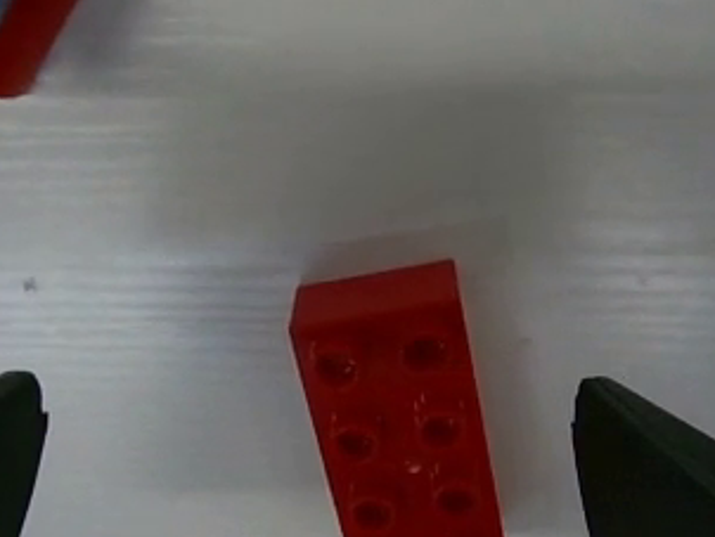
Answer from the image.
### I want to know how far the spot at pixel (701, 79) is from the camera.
It's about 16.7 centimetres away.

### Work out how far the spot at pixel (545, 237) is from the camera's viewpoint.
Depth: 17.9 centimetres.

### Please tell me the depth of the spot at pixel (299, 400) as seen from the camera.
Looks like 19.4 centimetres.

